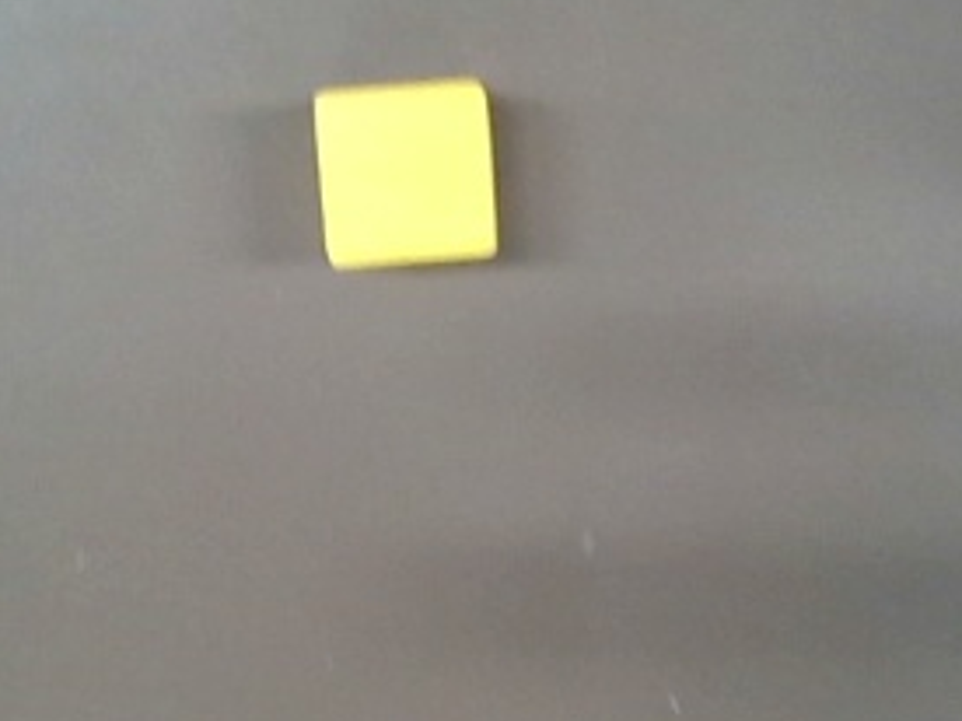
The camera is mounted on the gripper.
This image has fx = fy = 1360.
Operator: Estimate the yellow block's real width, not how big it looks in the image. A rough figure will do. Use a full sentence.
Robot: The yellow block is roughly 52 millimetres across.
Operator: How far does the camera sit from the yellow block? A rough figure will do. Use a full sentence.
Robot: The estimated depth of the yellow block from the camera is 388 millimetres.
